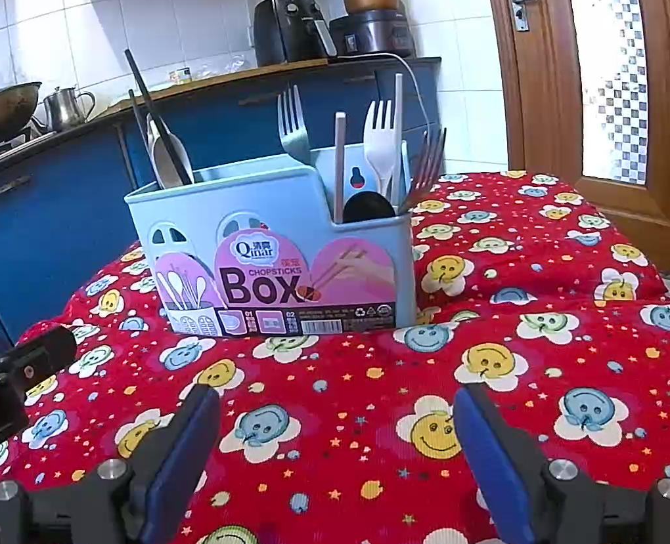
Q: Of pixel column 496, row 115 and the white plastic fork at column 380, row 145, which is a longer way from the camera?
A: pixel column 496, row 115
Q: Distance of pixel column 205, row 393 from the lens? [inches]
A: 4.1 inches
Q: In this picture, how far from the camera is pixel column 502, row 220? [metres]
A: 0.362 metres
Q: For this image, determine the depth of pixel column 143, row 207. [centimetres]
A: 24.9 centimetres
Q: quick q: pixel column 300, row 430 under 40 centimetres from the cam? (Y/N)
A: Y
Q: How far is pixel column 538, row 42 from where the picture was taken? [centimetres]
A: 113.2 centimetres
